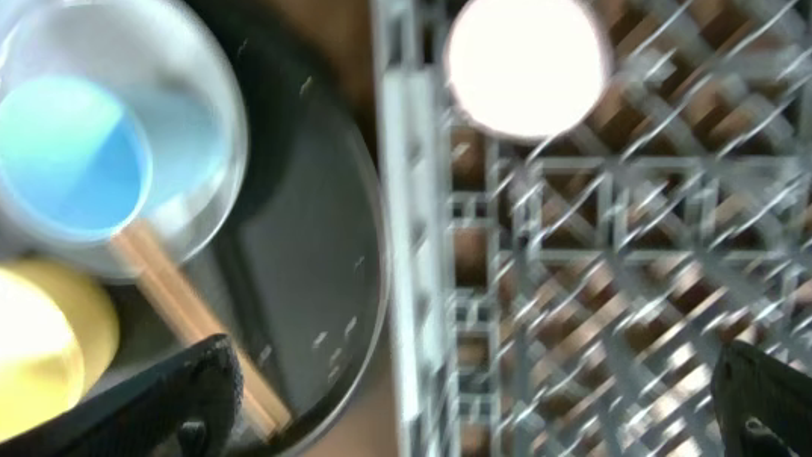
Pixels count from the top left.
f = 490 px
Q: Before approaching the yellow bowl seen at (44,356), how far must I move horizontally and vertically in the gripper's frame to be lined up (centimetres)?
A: Left 30.8 centimeters and down 18.8 centimeters.
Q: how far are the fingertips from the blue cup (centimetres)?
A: Roughly 26.8 centimeters.
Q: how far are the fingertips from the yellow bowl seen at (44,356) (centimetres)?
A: Roughly 41.0 centimeters.
